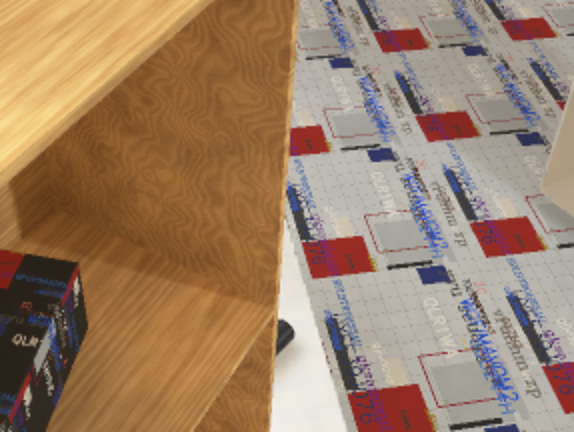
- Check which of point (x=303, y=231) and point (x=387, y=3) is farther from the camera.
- Point (x=387, y=3), it's more distant.
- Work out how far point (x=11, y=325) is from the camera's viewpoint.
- About 525 millimetres from the camera.
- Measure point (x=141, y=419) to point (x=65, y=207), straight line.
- 193 millimetres or so.
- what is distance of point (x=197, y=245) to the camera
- I'd estimate 629 millimetres.
